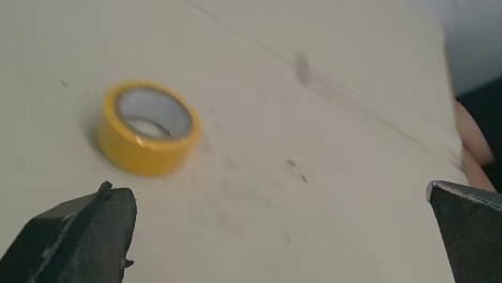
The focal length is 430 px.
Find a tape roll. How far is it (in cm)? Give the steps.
Pixel: (149, 130)
Endpoints: (102, 114), (194, 145)
Size in pixels = √((194 - 102)² + (145 - 114)²) = 97 px
True size ≈ 4.3 cm
Depth = focal length × true size / size in pixels = 430 × 4.3 / 97 = 19.1 cm
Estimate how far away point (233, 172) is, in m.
0.226
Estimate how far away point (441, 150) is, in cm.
36.3
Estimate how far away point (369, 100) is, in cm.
36.5
